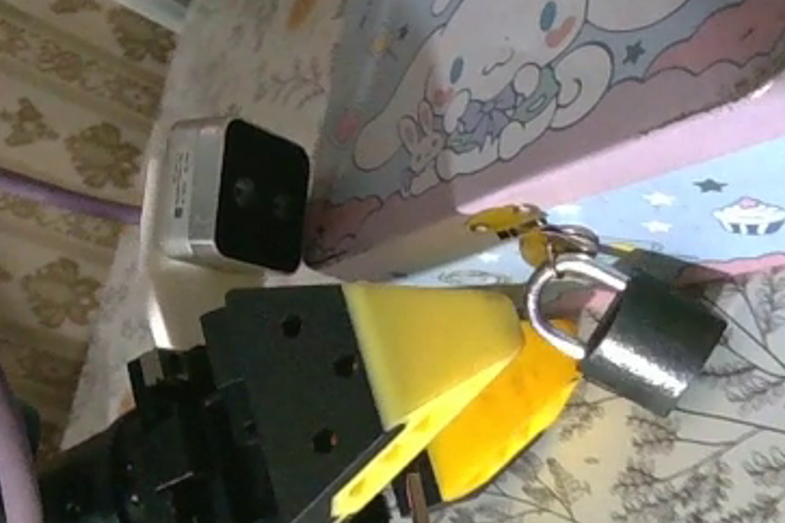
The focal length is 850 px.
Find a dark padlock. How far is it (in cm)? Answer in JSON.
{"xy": [652, 340], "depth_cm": 20.4}
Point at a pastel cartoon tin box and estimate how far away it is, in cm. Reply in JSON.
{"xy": [667, 37], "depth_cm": 16.7}
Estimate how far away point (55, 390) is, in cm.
78.3
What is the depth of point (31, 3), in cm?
79.0
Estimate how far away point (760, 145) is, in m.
0.162
